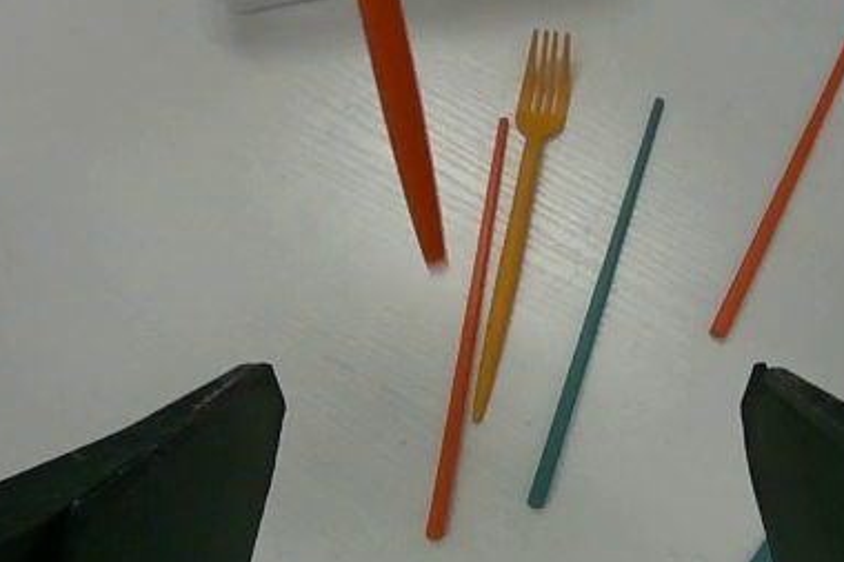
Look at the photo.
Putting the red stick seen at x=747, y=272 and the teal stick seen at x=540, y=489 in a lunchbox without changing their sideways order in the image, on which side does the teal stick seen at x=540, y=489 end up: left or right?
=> left
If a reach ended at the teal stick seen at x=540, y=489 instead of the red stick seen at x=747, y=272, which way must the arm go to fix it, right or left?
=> right
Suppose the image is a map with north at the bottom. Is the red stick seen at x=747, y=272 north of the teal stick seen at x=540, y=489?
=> no
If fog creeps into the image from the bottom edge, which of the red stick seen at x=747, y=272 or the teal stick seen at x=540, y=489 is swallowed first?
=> the teal stick
